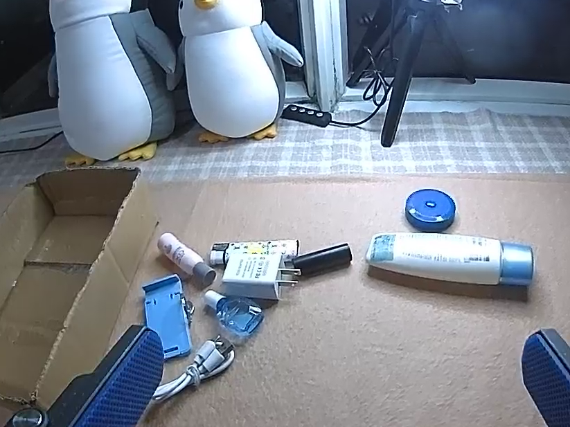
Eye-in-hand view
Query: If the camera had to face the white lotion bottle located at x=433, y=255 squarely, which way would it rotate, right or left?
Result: right
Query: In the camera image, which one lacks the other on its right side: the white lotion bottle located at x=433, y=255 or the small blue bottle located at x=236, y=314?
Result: the white lotion bottle
